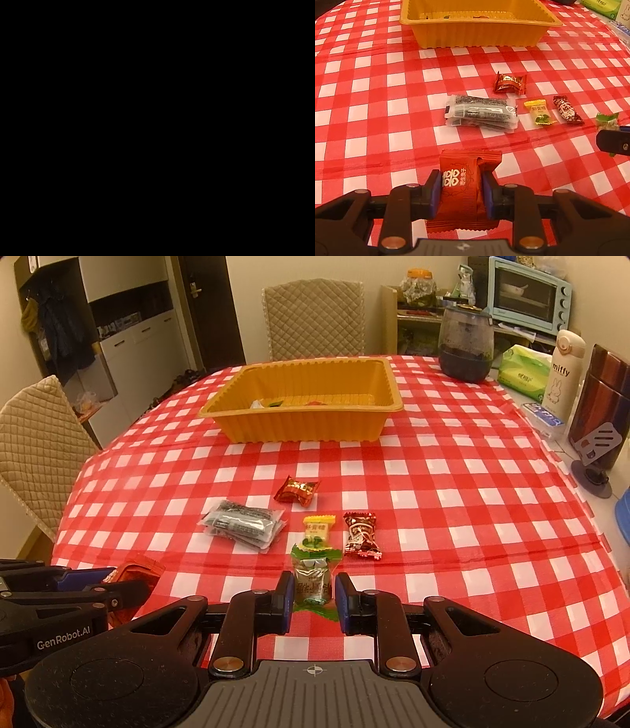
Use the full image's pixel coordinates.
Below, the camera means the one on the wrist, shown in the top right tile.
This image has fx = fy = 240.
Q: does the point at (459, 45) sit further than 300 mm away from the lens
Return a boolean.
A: true
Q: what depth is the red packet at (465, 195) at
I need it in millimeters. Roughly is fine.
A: 132 mm
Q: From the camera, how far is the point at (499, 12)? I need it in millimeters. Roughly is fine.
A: 502 mm
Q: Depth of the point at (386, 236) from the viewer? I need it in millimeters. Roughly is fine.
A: 63 mm
